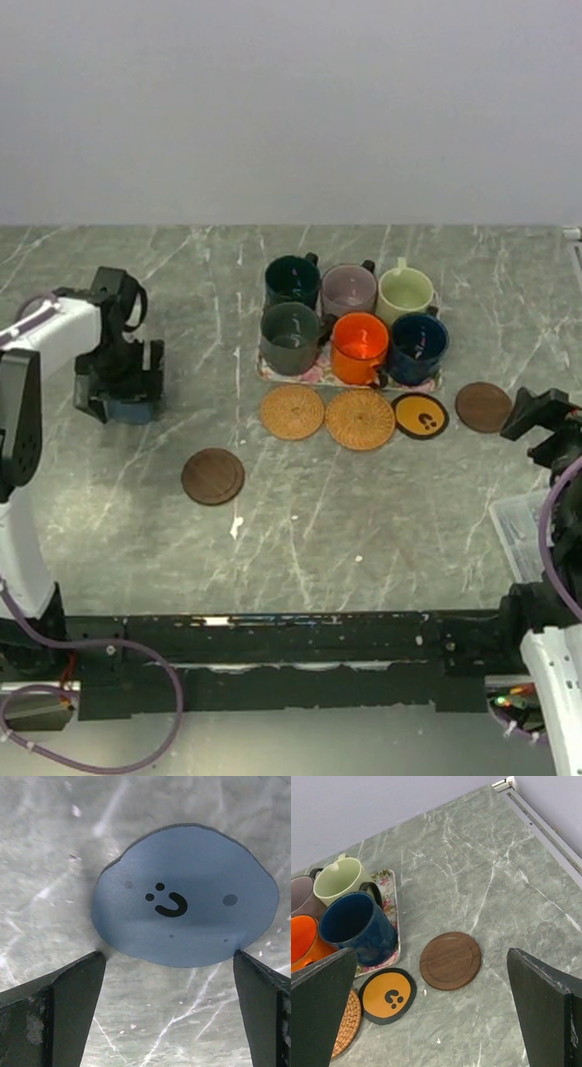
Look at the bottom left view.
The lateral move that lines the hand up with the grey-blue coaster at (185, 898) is 1 cm to the right.
